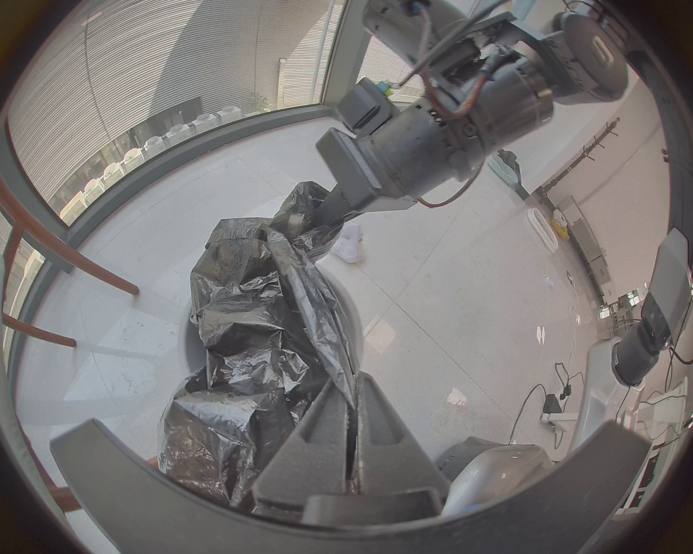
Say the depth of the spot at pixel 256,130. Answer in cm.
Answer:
66.0
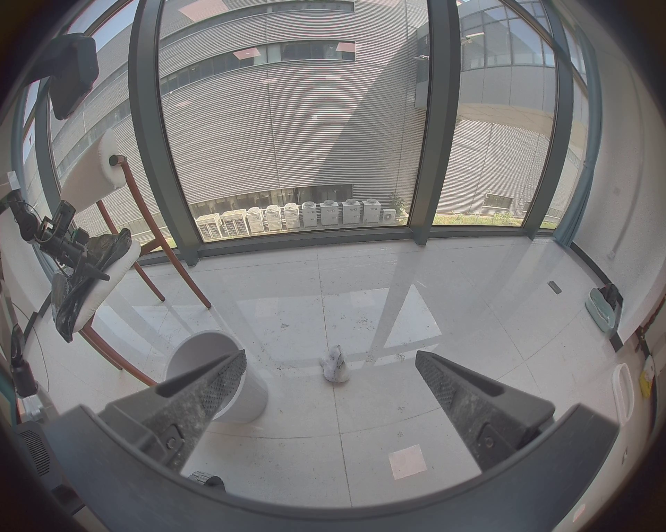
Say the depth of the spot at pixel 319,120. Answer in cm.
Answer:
71.0
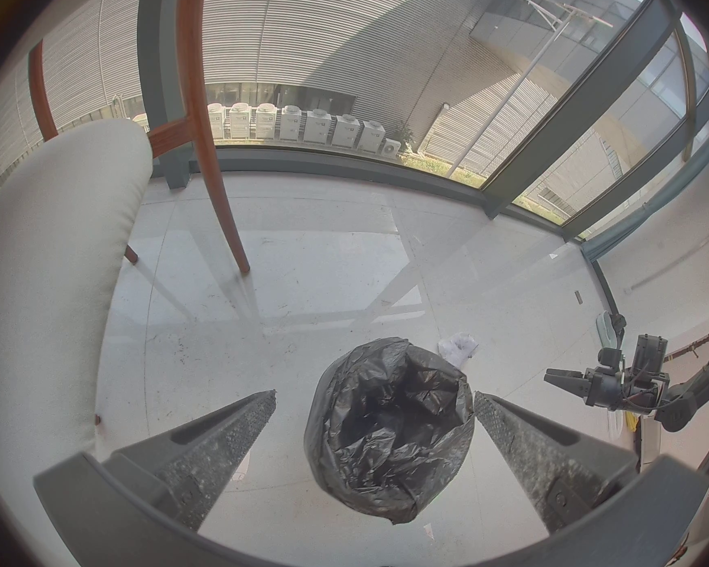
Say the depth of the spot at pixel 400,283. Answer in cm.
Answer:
65.7
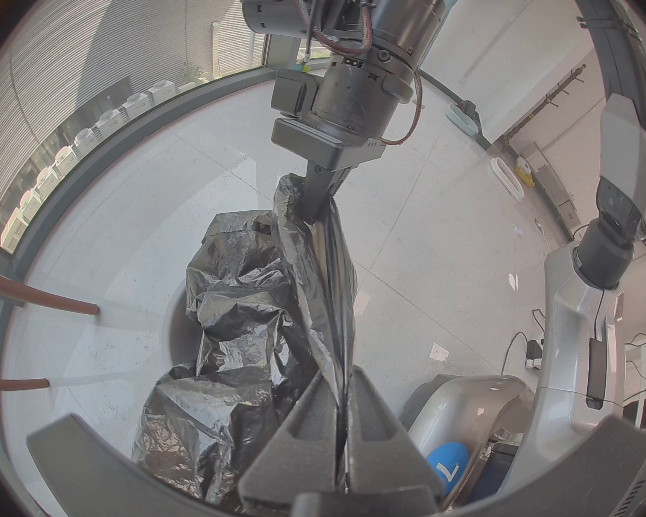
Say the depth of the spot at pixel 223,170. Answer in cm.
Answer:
54.6
